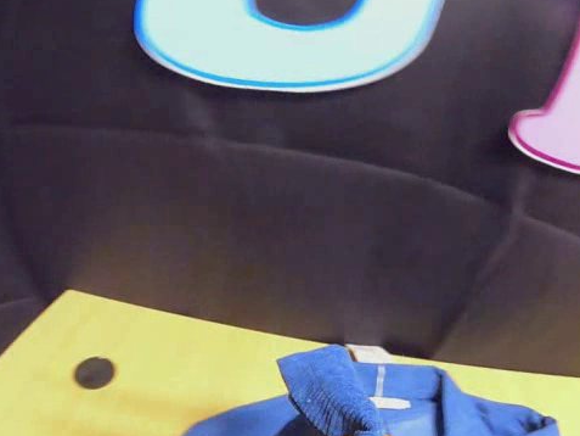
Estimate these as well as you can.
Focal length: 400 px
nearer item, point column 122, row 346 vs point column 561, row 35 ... Point column 561, row 35
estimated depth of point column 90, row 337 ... 47.3 centimetres
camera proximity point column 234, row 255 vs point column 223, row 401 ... Point column 223, row 401
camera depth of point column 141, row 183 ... 42.2 centimetres
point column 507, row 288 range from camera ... 40.2 centimetres
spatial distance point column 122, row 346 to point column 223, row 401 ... 17.5 centimetres
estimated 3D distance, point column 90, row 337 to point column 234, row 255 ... 25.3 centimetres
